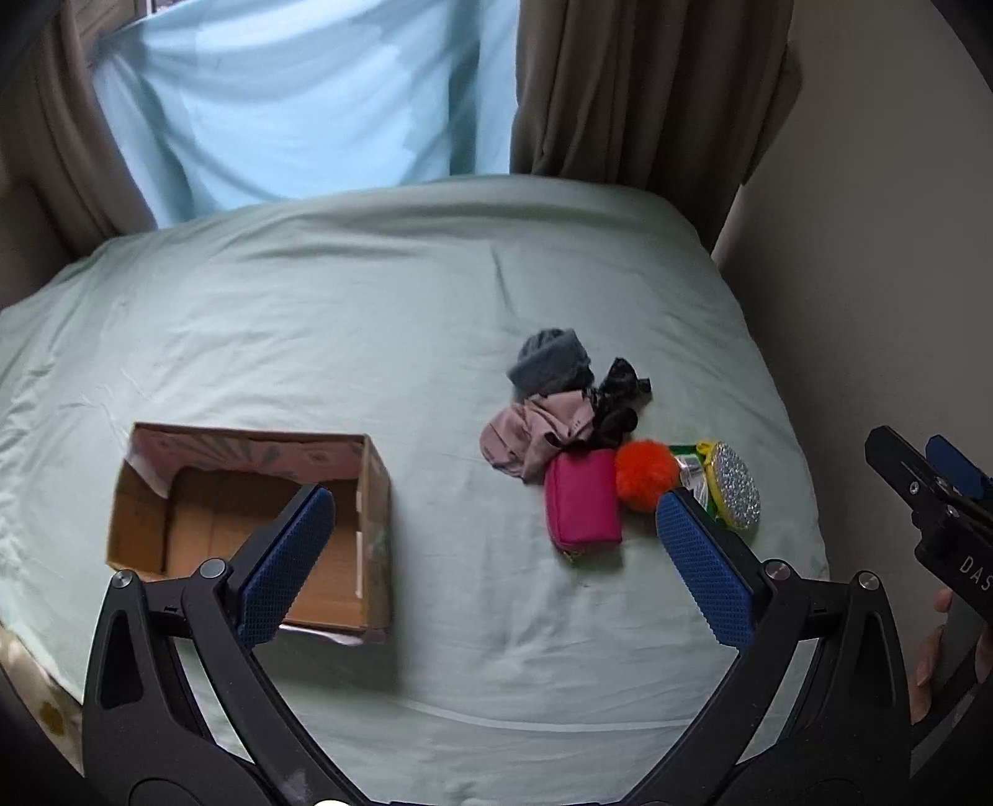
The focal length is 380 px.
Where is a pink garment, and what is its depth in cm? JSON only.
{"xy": [529, 432], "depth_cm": 35.2}
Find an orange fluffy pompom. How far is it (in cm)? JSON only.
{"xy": [646, 469], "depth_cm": 30.7}
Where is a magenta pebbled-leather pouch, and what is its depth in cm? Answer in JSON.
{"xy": [581, 488], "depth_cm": 31.6}
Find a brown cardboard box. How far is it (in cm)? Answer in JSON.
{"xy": [194, 491], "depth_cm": 32.0}
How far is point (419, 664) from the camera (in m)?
0.257
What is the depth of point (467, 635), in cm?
27.5
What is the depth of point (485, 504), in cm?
34.5
